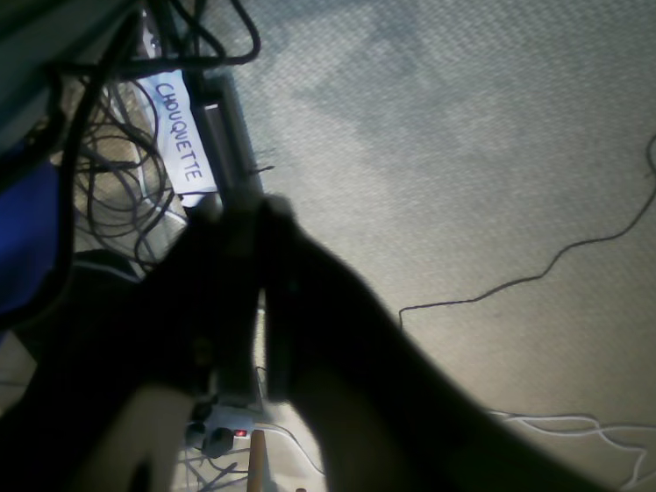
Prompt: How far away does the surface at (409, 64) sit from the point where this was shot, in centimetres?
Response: 63.1 cm

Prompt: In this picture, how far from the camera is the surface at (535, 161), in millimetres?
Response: 725 mm

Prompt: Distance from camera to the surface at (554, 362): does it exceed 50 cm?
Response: Yes

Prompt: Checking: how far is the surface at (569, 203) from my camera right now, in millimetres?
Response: 768 mm

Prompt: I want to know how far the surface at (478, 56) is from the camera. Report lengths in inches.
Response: 25.0 in

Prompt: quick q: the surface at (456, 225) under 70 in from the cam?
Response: Yes

